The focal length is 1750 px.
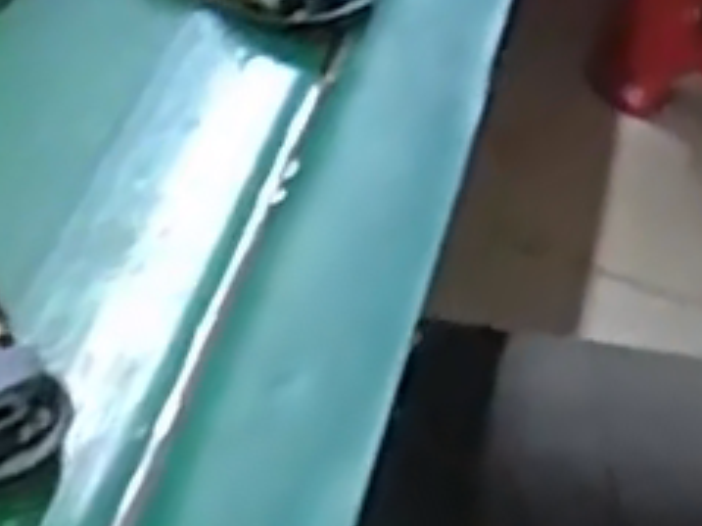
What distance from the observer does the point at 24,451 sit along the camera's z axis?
43.8 cm

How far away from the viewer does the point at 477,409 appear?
81.5cm

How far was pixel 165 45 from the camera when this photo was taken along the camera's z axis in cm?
62.5

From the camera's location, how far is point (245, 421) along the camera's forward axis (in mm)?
467

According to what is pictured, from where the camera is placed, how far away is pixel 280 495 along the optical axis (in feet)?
1.47

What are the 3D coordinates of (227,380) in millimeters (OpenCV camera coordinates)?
(-34, 32, 481)

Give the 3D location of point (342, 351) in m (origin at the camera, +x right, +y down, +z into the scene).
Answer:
(-0.003, 0.024, 0.491)

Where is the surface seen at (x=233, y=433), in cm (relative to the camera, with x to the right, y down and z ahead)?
(-3.1, 4.5, 46.4)

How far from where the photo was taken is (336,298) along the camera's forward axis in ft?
1.66

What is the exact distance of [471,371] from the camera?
82.1cm

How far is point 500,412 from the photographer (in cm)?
79.5

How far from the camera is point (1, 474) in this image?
0.43m
